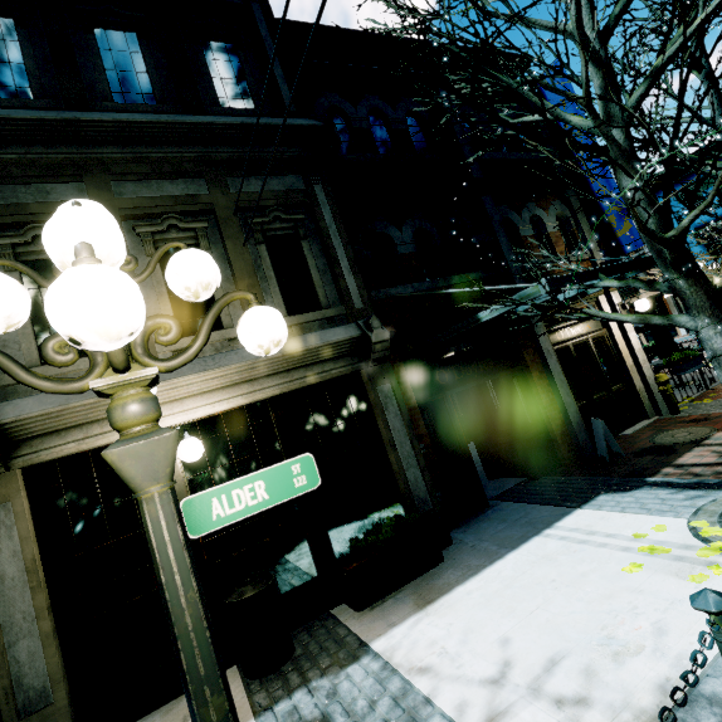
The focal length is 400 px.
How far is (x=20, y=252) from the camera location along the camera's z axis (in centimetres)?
486

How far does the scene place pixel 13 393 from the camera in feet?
14.9

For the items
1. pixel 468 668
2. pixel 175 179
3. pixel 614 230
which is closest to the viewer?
pixel 468 668

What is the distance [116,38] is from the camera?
616cm

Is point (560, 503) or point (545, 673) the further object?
point (560, 503)

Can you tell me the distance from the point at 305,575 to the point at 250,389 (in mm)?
2636

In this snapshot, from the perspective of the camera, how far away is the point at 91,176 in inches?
209

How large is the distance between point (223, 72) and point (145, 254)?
12.4 ft

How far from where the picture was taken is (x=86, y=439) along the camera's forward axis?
4.54 meters

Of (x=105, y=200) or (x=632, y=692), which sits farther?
(x=105, y=200)

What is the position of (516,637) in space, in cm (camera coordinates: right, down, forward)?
(143, 255, 380)

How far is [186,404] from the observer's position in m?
5.10

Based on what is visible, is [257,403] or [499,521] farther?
[499,521]

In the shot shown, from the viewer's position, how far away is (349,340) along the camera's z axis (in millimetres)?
6159

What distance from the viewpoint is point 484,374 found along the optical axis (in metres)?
8.28

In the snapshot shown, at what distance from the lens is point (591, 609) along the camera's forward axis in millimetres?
3863

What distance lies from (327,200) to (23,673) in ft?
23.6

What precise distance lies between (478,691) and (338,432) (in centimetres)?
349

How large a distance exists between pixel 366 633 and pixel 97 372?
445cm

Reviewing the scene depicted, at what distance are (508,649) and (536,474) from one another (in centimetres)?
490

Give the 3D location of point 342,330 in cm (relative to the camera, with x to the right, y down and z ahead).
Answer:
(-29, -48, 622)

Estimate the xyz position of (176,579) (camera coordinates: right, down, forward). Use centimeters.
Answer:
(-71, 83, 152)

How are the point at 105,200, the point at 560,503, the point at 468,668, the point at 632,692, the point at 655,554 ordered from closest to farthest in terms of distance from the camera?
the point at 632,692
the point at 468,668
the point at 655,554
the point at 105,200
the point at 560,503
